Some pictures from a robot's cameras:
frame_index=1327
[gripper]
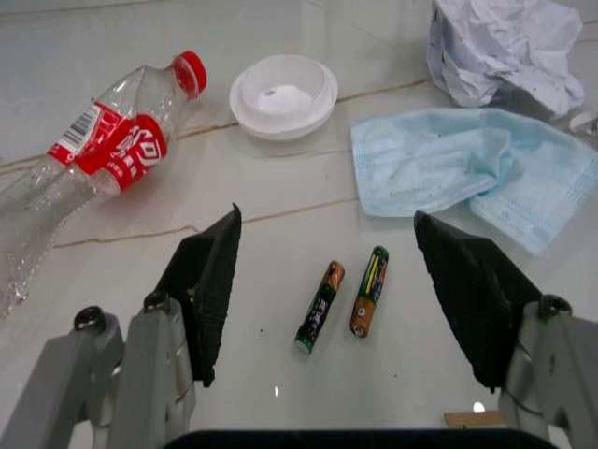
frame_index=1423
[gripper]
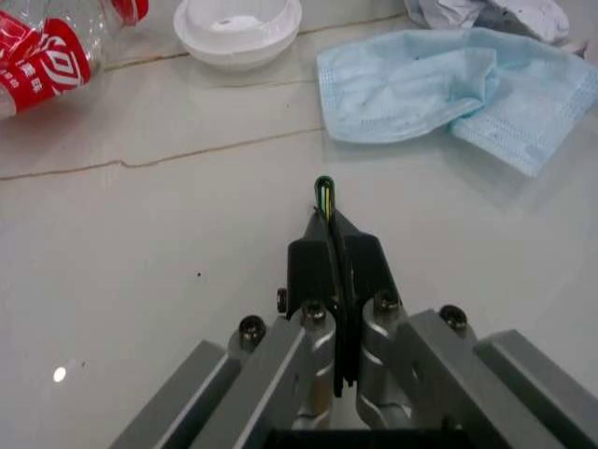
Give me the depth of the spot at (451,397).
0.063 metres
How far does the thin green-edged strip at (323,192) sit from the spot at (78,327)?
0.107 metres
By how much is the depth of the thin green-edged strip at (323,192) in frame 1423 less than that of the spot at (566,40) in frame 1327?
0.120 metres
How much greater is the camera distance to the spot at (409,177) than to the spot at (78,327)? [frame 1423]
0.038 metres
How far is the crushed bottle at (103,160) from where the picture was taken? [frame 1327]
0.210 metres
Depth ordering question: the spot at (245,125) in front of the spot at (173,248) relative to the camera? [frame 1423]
no
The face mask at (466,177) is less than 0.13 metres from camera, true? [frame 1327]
no
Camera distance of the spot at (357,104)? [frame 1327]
0.269 metres
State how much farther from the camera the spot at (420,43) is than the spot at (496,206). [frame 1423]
0.053 metres
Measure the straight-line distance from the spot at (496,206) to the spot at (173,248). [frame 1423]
0.151 metres
